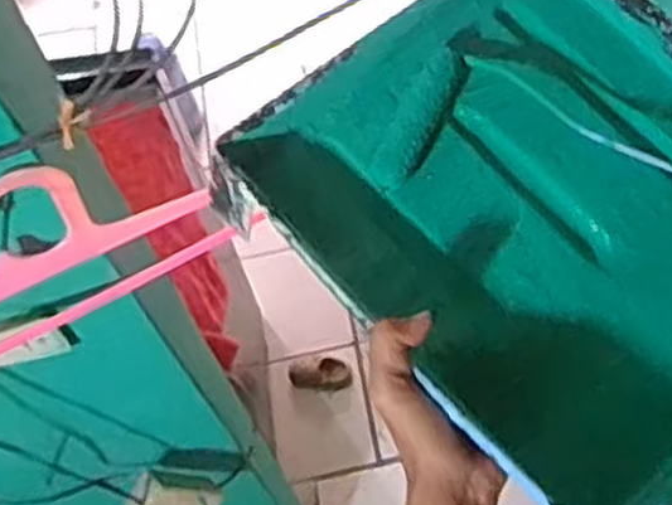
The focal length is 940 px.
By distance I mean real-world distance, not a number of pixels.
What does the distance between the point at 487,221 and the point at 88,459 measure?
73.0cm

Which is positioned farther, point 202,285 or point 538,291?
point 202,285

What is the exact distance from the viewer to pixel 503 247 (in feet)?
1.93

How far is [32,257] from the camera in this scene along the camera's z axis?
30.05 inches

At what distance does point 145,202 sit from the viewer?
59.13 inches

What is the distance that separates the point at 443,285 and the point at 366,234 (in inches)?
2.29

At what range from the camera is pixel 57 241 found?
76.1 centimetres

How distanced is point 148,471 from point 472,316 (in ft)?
2.41

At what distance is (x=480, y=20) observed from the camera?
0.65 meters

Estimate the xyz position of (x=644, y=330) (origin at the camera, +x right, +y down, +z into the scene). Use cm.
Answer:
(18.9, 4.8, 56.4)

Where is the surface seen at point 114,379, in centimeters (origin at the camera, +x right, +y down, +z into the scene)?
(-25.3, 14.4, 117.9)

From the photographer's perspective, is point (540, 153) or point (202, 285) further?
point (202, 285)

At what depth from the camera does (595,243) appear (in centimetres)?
58.5

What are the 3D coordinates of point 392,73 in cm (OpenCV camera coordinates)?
(3.9, -12.2, 63.3)

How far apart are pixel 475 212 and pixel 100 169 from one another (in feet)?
1.22

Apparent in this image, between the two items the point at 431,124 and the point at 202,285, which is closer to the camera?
the point at 431,124

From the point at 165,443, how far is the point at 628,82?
2.626 ft

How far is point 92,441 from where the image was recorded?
116.8 cm

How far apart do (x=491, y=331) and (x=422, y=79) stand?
17.8cm

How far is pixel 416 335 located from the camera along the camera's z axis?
20.24 inches

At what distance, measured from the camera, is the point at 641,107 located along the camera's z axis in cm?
62.5
